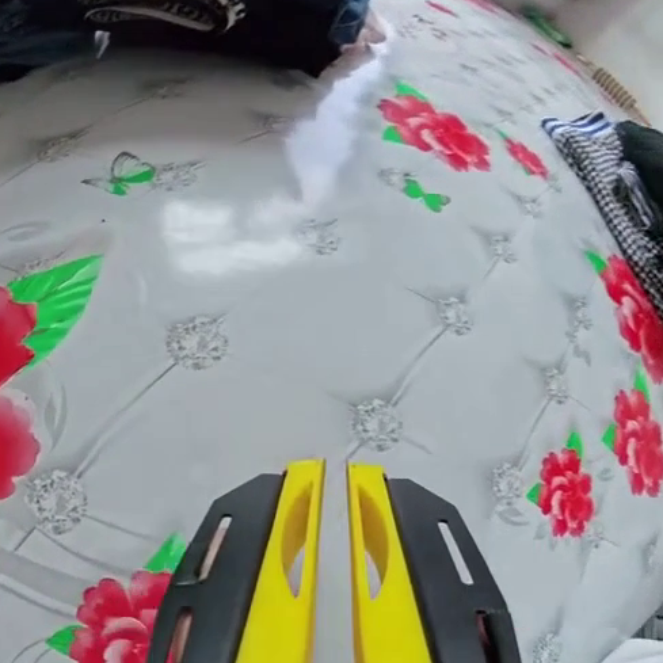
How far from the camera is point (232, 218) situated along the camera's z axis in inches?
12.99

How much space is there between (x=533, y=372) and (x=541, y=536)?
16.9 centimetres

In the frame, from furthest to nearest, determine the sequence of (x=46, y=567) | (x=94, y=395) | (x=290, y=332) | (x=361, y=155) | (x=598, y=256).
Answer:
(x=598, y=256) → (x=361, y=155) → (x=290, y=332) → (x=94, y=395) → (x=46, y=567)

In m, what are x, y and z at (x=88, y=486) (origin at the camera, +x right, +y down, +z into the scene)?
(-0.157, 0.086, 0.201)

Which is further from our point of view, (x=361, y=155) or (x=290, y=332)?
(x=361, y=155)

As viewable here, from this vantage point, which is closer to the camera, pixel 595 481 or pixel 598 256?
pixel 595 481

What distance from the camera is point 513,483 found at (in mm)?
302

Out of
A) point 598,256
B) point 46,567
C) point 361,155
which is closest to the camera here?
point 46,567

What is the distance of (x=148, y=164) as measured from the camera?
13.28 inches

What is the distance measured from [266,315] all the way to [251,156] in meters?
0.19

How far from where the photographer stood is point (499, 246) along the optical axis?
44.2 cm

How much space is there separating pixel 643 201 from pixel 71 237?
3.010 feet

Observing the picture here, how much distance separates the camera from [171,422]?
0.24 m

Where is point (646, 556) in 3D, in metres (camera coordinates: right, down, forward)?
(0.419, 0.253, 0.329)

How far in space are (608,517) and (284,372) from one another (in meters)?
0.40

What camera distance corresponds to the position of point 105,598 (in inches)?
6.70

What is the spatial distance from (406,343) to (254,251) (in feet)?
0.48

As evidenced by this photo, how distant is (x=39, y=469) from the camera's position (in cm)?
19.5

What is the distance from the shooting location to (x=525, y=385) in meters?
0.36

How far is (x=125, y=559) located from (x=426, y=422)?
0.804 feet

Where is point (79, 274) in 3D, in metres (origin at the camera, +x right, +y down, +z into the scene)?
(-0.191, -0.057, 0.266)

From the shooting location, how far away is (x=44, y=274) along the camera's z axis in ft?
0.85

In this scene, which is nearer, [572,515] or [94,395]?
[94,395]
